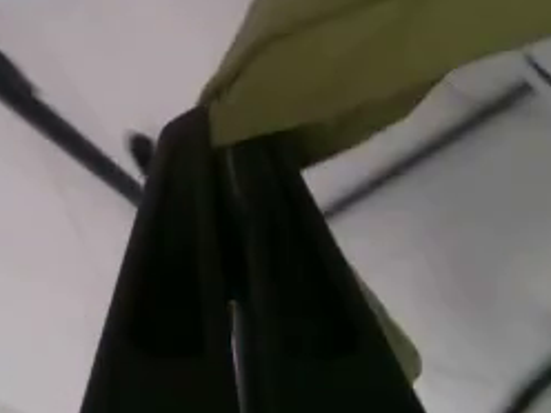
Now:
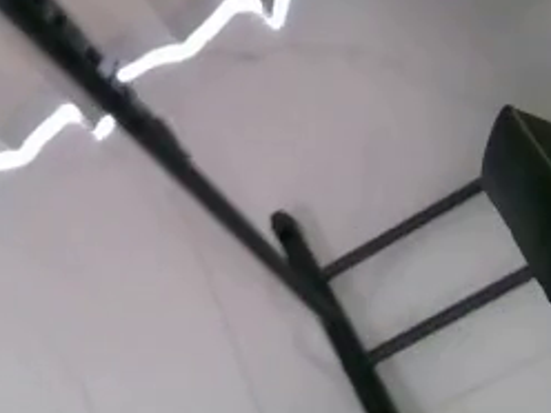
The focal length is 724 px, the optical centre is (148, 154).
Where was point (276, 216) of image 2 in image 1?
[134, 138]
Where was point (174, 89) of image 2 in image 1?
[24, 7]
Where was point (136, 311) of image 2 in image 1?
out of view
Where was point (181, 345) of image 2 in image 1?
[41, 273]
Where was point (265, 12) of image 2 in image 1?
out of view
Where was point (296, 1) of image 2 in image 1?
out of view
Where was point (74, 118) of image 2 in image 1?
out of view
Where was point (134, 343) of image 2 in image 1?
out of view
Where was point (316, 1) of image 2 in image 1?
out of view
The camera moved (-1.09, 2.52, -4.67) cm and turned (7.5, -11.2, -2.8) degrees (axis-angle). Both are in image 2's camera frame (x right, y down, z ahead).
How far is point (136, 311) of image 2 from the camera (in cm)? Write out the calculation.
Match in image 1: out of view, so can't triangulate
Depth by eye: about 122.7 cm
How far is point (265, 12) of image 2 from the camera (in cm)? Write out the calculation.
Match in image 1: out of view, so can't triangulate
Depth by eye: about 146.2 cm
